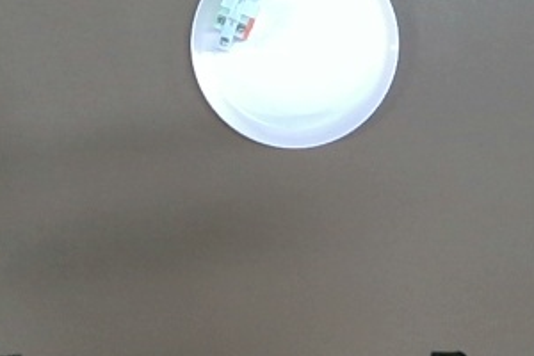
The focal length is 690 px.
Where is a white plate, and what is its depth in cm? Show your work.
Pixel: (298, 86)
Edges: (191, 43), (397, 43)
Apparent size = 397 - 191 = 206 px
Actual size ~ 18.4 cm
Depth = focal length * actual size / apparent size = 690 * 18.4 / 206 = 61.6 cm
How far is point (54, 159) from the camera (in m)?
0.651
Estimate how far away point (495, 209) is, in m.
0.640
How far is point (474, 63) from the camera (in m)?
0.623
